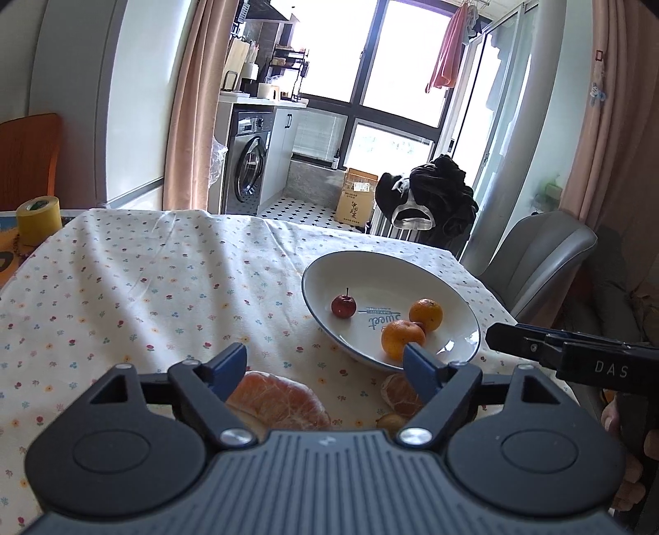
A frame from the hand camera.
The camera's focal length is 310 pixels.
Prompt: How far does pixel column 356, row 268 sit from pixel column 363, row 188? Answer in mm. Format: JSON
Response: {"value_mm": 2191}

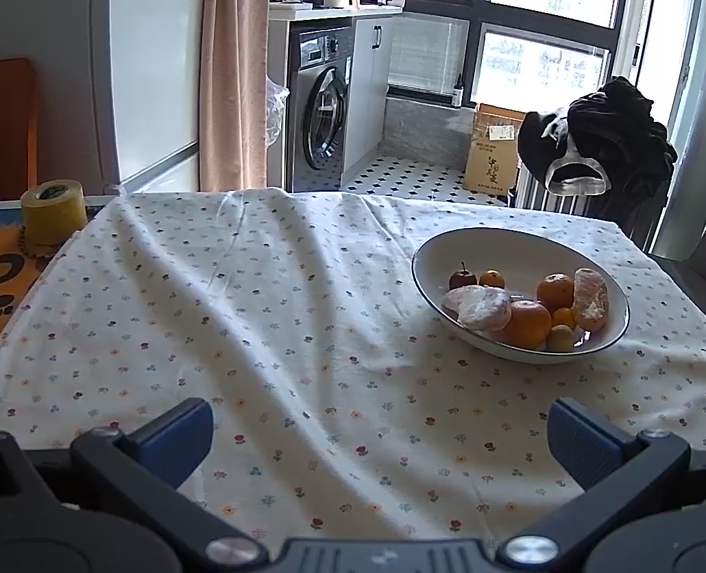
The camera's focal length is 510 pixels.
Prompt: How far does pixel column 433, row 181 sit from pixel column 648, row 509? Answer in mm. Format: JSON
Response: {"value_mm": 2787}

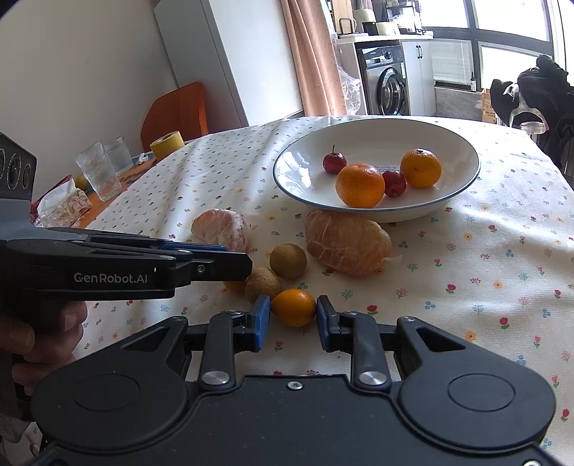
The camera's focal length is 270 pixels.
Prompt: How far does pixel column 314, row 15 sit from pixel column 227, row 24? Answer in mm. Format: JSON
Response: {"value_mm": 449}

